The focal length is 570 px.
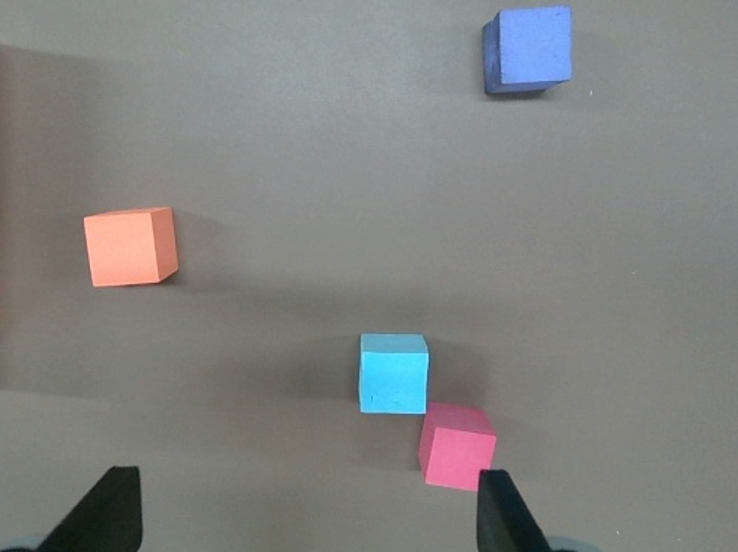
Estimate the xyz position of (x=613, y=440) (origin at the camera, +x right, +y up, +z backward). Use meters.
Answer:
(0.255, -0.172, -0.607)

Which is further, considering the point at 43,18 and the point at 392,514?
the point at 392,514

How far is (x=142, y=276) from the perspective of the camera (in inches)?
19.32

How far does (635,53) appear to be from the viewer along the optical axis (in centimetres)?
53.0

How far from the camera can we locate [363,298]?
22.32 inches

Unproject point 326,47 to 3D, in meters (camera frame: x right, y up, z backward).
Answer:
(-0.040, 0.210, -0.519)

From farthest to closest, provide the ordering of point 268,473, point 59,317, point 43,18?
point 268,473 → point 59,317 → point 43,18

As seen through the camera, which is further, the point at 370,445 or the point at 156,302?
the point at 370,445

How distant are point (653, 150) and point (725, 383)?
0.833 ft

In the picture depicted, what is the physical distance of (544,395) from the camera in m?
0.594

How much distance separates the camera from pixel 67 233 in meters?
0.544

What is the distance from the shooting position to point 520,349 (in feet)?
1.913

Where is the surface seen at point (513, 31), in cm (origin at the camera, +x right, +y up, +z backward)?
(11.8, 20.0, -46.7)

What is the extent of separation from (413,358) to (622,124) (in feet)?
0.970

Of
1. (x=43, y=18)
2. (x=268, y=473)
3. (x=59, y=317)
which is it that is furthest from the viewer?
(x=268, y=473)

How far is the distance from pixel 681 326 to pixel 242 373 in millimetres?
446

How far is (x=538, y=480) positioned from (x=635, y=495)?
0.107 m

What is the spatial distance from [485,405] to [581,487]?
14.2 centimetres

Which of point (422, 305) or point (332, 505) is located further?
point (332, 505)

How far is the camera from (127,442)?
1.931 feet

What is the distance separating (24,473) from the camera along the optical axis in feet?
1.942

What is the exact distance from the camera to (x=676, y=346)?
23.15 inches

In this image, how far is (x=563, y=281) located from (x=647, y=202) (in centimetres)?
10.9
